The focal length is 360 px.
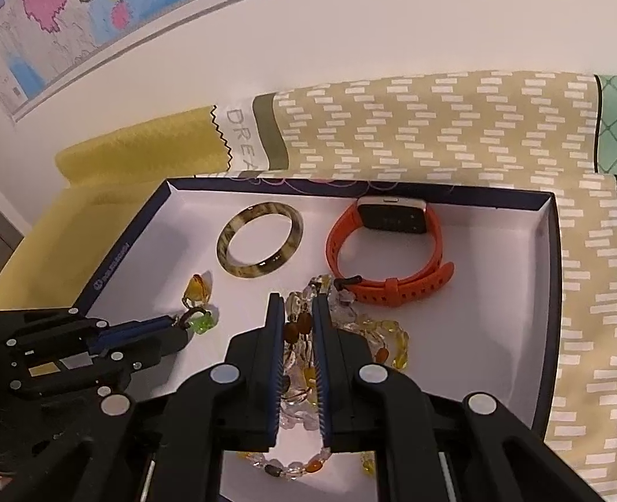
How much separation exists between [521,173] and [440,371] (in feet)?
0.443

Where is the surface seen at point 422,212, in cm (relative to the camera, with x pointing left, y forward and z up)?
(-6.3, 18.8, 2.0)

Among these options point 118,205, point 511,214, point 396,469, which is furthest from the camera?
point 118,205

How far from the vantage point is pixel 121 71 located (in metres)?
0.341

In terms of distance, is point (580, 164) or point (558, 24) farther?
point (580, 164)

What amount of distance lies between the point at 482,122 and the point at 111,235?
0.361 metres

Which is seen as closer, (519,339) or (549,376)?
(549,376)

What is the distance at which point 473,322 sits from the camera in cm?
16.1

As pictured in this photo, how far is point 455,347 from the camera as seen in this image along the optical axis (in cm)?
15.7

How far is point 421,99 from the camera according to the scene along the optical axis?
237mm

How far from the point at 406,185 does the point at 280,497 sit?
0.176 meters

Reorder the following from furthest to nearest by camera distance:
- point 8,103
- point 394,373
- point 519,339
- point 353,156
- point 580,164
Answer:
point 8,103, point 353,156, point 580,164, point 519,339, point 394,373

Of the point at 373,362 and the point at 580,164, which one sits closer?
the point at 373,362

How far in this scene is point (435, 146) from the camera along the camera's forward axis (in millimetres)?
260

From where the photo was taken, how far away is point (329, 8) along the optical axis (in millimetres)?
224

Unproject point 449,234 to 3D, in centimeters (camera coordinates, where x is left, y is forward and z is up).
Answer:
(-8.1, 19.3, 0.8)

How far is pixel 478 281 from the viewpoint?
172 mm

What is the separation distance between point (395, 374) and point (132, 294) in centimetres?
23.5

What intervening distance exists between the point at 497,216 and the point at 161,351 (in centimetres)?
20.7

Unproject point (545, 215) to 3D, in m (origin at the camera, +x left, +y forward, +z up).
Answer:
(-0.127, 0.160, 0.016)

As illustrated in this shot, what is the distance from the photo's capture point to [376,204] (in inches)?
7.84

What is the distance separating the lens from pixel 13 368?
13.4 cm

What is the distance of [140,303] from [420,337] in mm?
199
